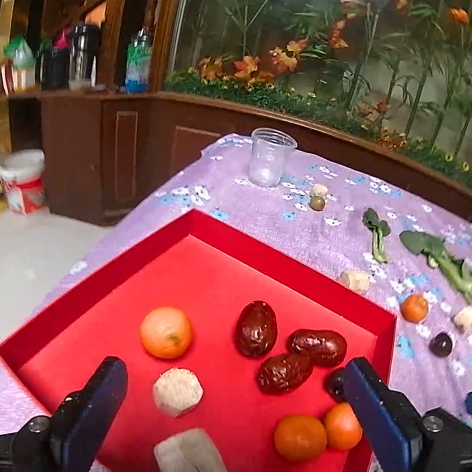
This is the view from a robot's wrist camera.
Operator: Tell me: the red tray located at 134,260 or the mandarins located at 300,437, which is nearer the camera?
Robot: mandarins
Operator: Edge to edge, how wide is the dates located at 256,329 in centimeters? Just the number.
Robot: 3.3
